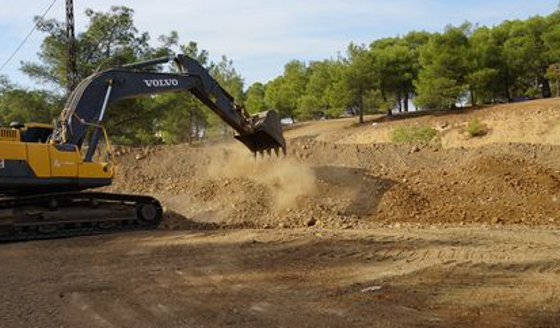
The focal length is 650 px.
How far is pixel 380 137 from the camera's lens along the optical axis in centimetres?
4054

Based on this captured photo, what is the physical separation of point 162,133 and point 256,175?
22103 millimetres

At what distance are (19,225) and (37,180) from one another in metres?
1.00

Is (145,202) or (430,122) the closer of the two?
(145,202)

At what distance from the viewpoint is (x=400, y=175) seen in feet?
58.8

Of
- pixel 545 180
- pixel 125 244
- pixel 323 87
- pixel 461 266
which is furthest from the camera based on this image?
pixel 323 87

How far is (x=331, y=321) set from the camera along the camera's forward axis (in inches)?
235

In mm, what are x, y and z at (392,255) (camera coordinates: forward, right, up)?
(8992, 1511, -1236)

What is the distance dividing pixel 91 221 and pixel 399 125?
33.9 metres

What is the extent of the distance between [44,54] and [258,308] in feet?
84.8

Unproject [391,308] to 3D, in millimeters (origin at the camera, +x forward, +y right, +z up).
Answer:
(6392, 1058, -1385)

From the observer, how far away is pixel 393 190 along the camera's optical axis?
54.8 feet

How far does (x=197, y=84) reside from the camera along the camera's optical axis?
583 inches

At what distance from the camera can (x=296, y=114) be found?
2589 inches

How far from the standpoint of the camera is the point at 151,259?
30.9 feet

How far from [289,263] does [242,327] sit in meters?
2.95

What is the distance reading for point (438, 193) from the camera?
54.1 feet

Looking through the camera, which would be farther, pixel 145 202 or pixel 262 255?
pixel 145 202

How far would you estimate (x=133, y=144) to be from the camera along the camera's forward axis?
31827 mm

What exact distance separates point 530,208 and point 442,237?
18.1ft

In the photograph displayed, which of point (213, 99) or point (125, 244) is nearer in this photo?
point (125, 244)

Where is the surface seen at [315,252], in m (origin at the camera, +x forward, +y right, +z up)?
(9.39, 0.49, -1.27)

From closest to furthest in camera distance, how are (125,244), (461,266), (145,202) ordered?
(461,266) → (125,244) → (145,202)
